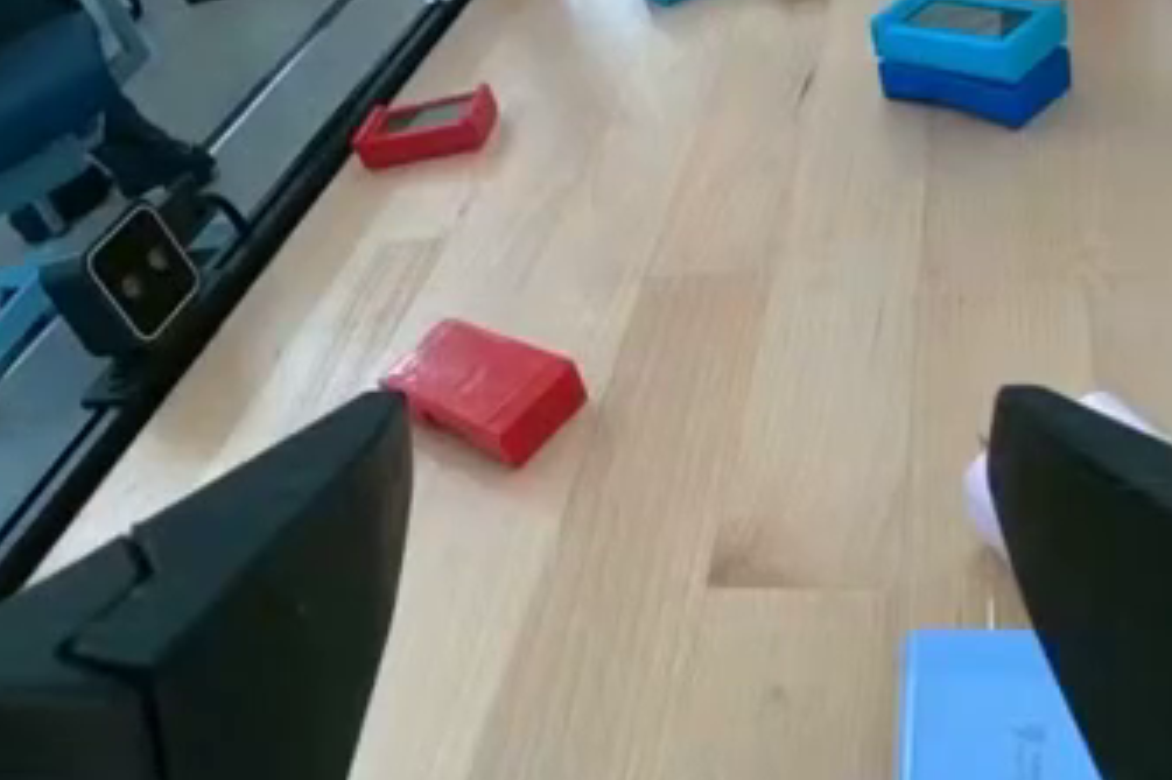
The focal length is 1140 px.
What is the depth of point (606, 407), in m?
0.350
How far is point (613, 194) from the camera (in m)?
0.454
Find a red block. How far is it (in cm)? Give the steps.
Location: (491, 390)
Endpoints: (460, 436), (508, 339)
Span in the image = sqrt((508 - 460)^2 + (436 - 339)^2) = 108 px
Physical span ≈ 3.5 cm
Distance = focal length * physical span / span in the image = 1140 * 3.5 / 108 = 36.9 cm
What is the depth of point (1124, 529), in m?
0.084
